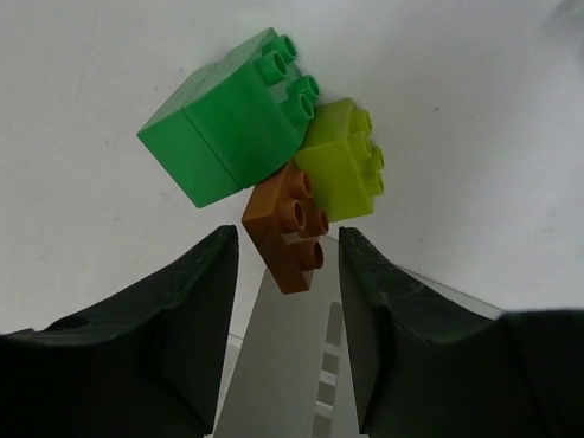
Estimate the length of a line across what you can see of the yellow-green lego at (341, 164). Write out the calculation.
True span ≈ 4.2 cm
Edges: (321, 106), (359, 216)
Span in the image = √((359 - 321)² + (216 - 106)²) = 116 px
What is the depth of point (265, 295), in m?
0.186
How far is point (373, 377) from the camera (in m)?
0.074
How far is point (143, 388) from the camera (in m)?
0.065
